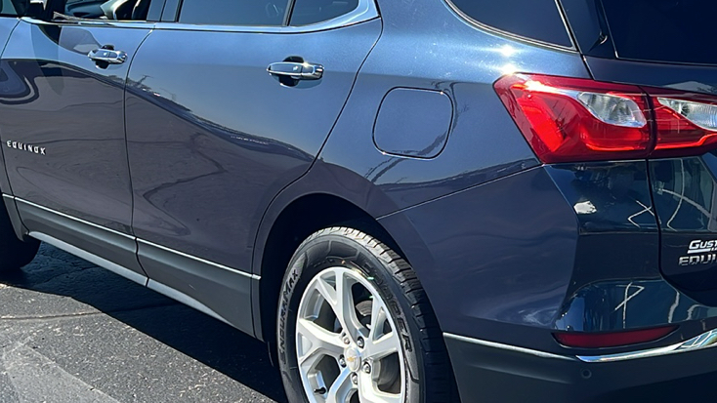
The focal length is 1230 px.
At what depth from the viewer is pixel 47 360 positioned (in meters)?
4.86

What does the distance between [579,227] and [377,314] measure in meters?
0.79

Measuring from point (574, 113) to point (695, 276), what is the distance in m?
0.51

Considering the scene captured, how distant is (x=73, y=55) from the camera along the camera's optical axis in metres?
4.82

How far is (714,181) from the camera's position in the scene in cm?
300

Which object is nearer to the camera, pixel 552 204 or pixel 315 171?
pixel 552 204

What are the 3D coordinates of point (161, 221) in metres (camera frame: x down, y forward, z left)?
(0.07, 4.39, 0.69)

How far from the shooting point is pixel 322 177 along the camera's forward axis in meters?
3.54

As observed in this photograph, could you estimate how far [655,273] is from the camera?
2988mm

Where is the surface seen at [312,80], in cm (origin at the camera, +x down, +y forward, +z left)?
(-36, 364, 14)

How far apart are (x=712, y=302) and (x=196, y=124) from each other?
1835mm

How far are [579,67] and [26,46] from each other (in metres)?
2.93

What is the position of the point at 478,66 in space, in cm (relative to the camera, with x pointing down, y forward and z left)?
(-35, 316, -31)

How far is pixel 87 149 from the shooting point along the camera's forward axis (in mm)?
4773

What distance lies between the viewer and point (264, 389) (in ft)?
14.9

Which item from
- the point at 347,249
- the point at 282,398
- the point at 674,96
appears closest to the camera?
the point at 674,96

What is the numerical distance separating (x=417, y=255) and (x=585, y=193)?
547 mm

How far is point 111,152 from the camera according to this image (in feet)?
15.1

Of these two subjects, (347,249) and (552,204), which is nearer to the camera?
(552,204)

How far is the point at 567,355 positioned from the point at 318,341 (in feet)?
3.18

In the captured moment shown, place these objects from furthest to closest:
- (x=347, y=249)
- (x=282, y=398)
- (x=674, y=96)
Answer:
1. (x=282, y=398)
2. (x=347, y=249)
3. (x=674, y=96)

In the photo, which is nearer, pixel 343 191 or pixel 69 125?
pixel 343 191

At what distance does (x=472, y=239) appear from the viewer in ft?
10.3
